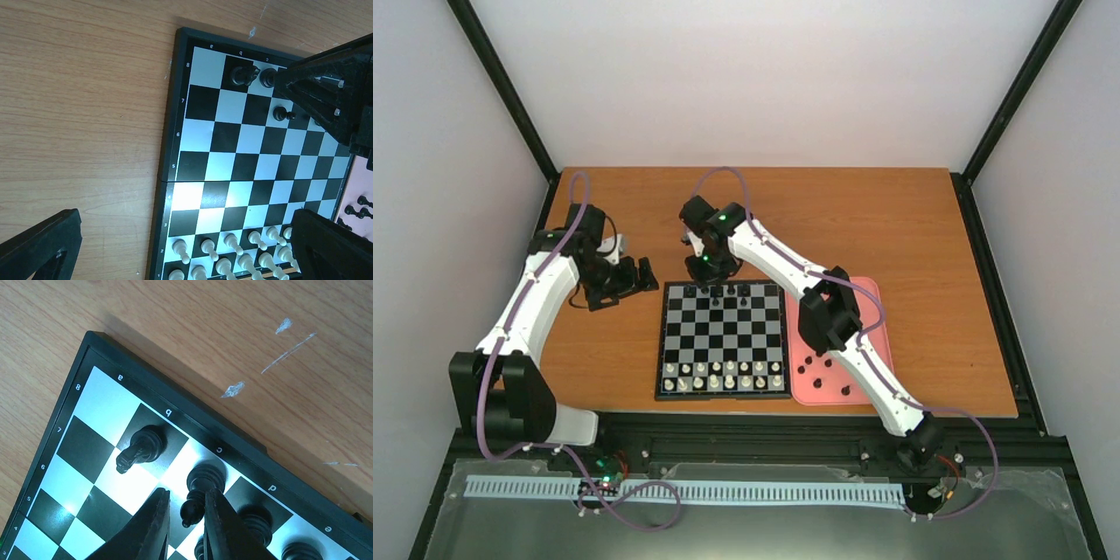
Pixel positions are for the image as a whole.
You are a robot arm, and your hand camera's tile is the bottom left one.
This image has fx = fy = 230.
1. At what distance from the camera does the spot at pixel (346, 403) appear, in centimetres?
around 10.9 cm
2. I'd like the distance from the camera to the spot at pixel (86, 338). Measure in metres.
around 0.121 m
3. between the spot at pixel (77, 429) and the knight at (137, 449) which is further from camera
the spot at pixel (77, 429)
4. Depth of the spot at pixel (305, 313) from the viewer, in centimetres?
around 10.5 cm
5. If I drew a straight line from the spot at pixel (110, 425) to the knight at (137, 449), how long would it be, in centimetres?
around 3.7 cm
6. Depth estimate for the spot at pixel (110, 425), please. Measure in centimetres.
around 12.8 cm
